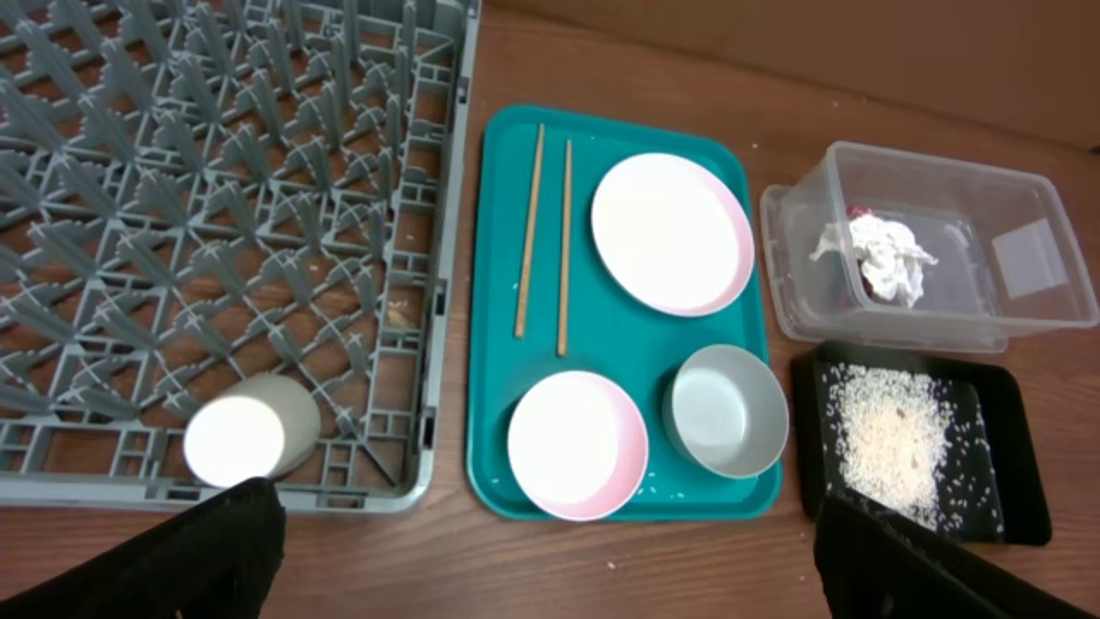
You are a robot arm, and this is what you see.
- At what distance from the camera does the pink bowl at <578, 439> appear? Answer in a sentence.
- I'd say 47.9 centimeters.
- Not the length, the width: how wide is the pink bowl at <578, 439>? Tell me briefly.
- Around 11.8 centimeters, I'd say.
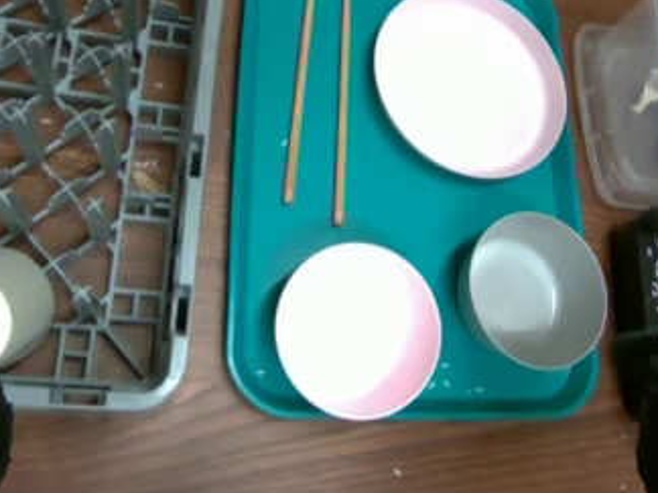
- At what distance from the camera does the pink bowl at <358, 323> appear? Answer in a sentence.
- I'd say 47.9 centimeters.
